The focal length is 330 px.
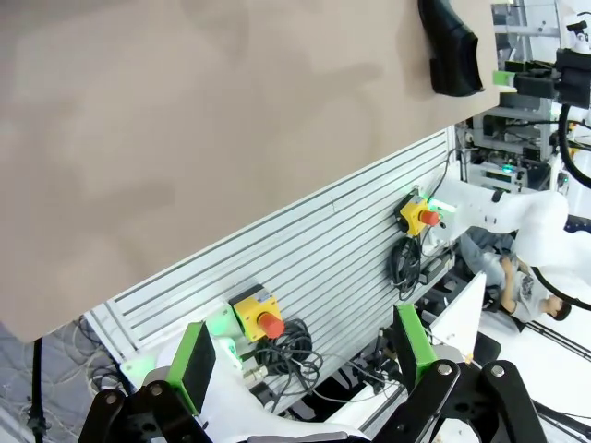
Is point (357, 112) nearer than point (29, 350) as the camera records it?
Yes

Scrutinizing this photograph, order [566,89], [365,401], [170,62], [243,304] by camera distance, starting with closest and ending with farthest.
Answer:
[170,62]
[566,89]
[243,304]
[365,401]

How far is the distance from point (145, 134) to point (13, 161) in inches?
5.92

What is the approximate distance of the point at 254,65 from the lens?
374 millimetres

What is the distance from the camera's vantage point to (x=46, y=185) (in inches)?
10.69

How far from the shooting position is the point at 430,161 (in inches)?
35.14

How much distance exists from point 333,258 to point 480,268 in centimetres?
211.0

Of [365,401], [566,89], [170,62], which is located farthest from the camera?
[365,401]

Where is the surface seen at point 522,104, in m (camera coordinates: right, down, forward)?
(1.728, -0.946, 2.043)

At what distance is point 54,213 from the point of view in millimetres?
285

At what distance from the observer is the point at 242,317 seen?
58.7cm

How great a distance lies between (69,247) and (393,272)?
30.73 inches

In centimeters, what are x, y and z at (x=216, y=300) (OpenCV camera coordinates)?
(-15.3, 13.7, 60.5)

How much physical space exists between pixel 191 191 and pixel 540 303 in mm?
2851

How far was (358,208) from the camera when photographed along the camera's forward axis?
2.516 feet

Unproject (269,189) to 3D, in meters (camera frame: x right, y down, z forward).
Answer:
(-0.038, -0.050, 0.441)

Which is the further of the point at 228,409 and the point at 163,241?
the point at 228,409

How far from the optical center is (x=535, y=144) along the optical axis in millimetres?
2043

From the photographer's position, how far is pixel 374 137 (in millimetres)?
535

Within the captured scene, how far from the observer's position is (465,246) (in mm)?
2411

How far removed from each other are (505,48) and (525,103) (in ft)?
1.491

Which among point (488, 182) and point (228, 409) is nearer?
point (228, 409)

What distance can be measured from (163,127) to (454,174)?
91.5 centimetres
